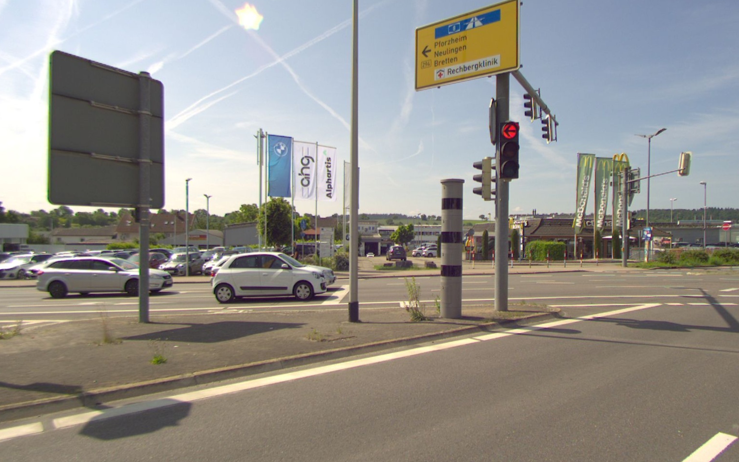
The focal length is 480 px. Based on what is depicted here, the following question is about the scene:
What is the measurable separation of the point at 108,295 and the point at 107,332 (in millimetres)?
11015

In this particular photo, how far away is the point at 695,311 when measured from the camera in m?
9.97

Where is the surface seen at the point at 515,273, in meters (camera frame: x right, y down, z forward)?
(8.08, 2.24, 26.07)

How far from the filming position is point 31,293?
21.1 m

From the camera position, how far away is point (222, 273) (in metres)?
15.3

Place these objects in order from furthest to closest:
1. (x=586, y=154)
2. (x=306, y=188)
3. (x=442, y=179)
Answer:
1. (x=586, y=154)
2. (x=306, y=188)
3. (x=442, y=179)

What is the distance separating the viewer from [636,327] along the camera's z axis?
813 centimetres

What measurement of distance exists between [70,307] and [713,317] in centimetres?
1717

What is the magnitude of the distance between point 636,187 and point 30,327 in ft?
102

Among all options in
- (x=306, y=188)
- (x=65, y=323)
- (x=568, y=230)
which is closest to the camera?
(x=65, y=323)

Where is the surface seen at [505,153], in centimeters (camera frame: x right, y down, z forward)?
(275, -150, 963)

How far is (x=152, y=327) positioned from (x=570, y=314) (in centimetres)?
838

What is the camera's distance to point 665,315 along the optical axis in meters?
9.38

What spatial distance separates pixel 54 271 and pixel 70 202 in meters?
11.1

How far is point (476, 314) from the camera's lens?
9.28m

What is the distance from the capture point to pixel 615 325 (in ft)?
27.3

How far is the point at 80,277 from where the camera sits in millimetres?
18556

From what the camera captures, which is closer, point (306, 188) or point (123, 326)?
point (123, 326)

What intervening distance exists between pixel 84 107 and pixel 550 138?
1488 cm

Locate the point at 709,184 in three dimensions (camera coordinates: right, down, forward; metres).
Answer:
(36.46, -4.82, 49.86)

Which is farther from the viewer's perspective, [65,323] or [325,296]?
[325,296]

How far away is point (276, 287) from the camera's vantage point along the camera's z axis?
15.2 meters

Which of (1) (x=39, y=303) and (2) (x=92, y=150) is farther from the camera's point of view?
(1) (x=39, y=303)
